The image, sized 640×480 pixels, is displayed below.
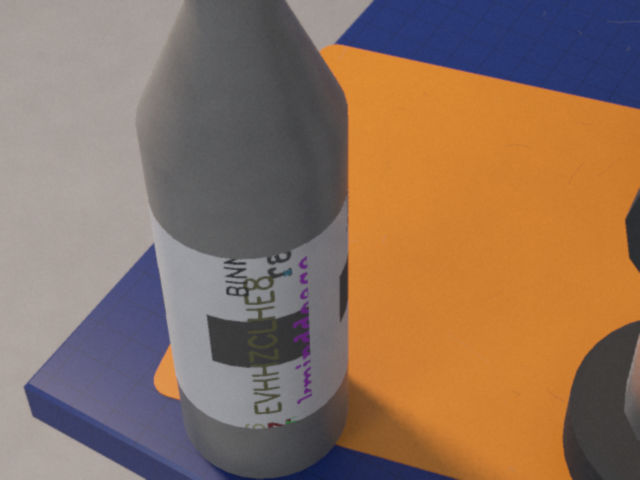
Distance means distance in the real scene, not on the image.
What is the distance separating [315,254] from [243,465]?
0.136 meters

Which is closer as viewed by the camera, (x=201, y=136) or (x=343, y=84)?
(x=201, y=136)

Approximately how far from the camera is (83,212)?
169.7cm

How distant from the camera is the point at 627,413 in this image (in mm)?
589

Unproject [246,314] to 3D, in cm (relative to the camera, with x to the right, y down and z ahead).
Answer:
(-2.8, 2.8, 52.5)

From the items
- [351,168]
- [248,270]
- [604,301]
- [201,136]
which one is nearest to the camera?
[201,136]

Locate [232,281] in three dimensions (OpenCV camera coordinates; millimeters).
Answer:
(-32, 15, 511)

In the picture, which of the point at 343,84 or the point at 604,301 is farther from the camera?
the point at 343,84

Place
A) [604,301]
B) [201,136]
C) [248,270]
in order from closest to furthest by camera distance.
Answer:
[201,136]
[248,270]
[604,301]

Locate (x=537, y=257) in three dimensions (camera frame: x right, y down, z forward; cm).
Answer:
(10.8, 0.9, 69.4)

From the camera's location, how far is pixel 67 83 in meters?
1.848

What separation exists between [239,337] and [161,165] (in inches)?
3.44

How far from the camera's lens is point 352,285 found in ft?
2.246

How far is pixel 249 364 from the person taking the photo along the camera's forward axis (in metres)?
0.549

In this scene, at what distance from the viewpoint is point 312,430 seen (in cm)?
59.8

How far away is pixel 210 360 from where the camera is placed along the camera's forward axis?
55.4cm

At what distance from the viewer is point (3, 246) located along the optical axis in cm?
166.4

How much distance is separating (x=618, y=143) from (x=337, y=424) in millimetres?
239

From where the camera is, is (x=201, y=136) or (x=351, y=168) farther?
(x=351, y=168)

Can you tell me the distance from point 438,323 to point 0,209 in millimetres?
1129

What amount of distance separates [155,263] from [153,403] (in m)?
0.084

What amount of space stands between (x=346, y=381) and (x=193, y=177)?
168 mm

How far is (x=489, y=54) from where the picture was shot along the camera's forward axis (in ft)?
2.607
